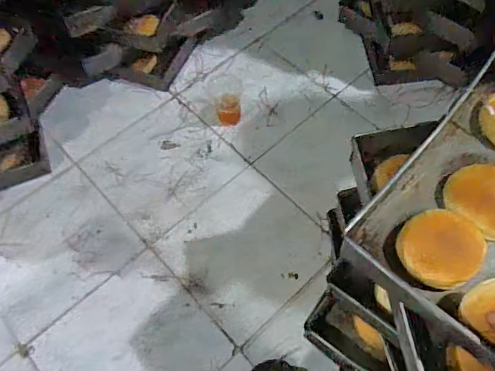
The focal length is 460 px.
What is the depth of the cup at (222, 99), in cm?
117.0
